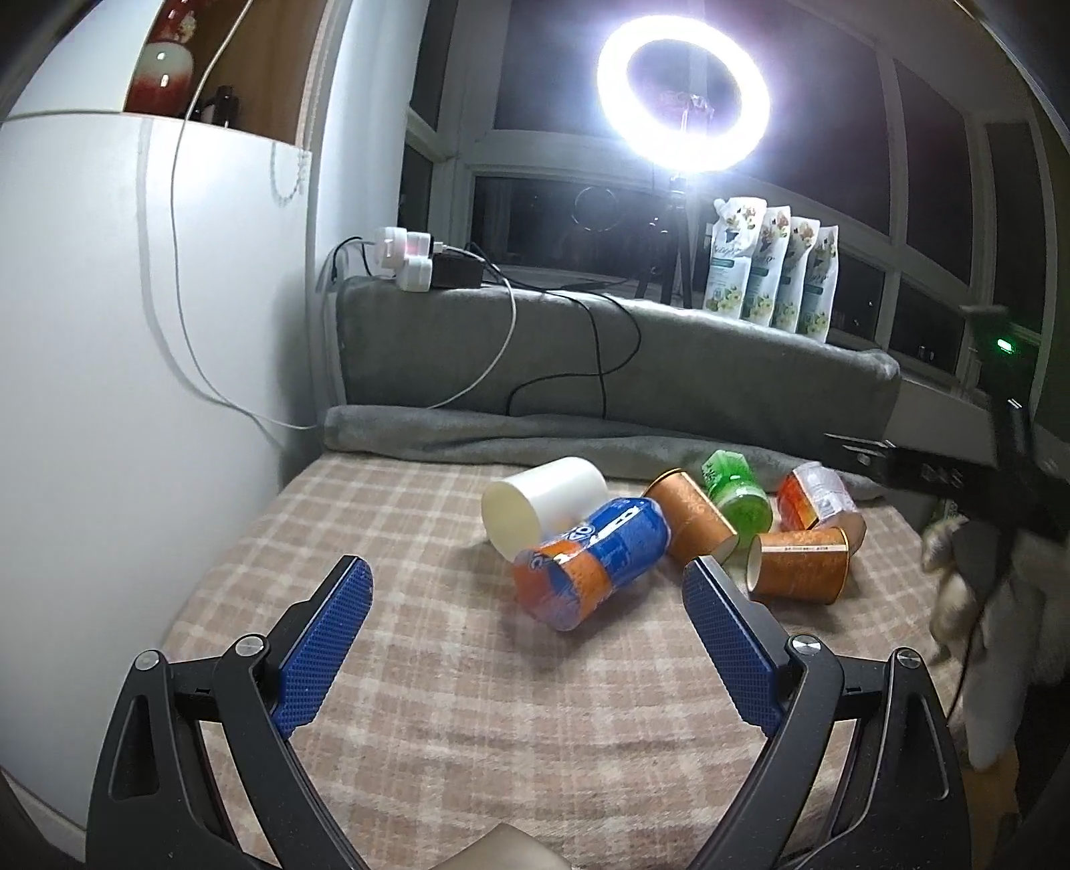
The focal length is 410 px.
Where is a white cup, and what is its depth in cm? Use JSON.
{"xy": [533, 506], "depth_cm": 29.8}
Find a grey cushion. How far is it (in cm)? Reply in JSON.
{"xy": [707, 375], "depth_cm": 46.7}
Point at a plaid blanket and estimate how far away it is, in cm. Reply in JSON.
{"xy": [462, 717], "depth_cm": 19.9}
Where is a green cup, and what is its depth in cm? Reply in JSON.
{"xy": [733, 487], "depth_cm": 35.5}
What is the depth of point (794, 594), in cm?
27.6
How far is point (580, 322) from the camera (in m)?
0.453
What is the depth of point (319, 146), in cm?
37.2
